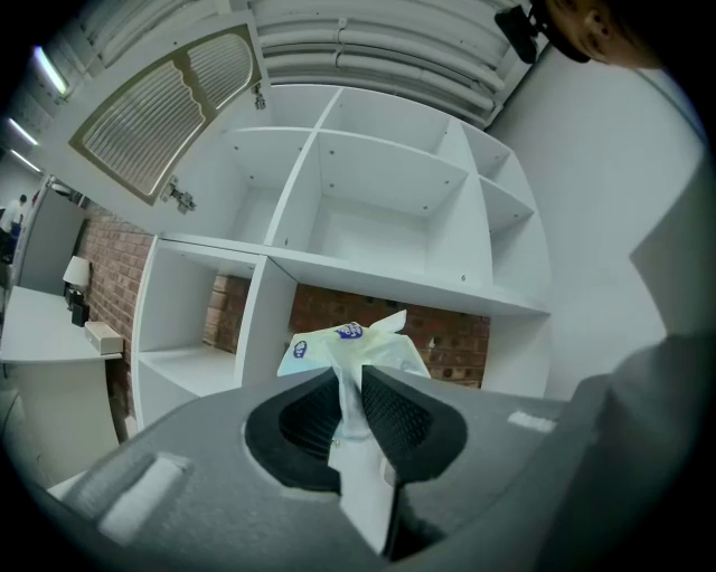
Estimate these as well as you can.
From the camera, how far is point (x=386, y=247)?
[1] 53.3cm [2] 26.1cm
1
Is point (x=383, y=186) further away from the camera than point (x=391, y=422)?
[1] No [2] Yes
2
How far is point (x=498, y=346) from where the picture was taken?
[1] 46.3cm [2] 89.3cm
1
What's the depth to point (x=303, y=158)?
[1] 48.5cm [2] 28.8cm
2
Find the distance between point (x=356, y=420) and the camera.
[1] 9.8cm [2] 6.9cm
1
How far does the camera sit from point (x=223, y=266)?
[1] 32.6cm [2] 65.0cm
1
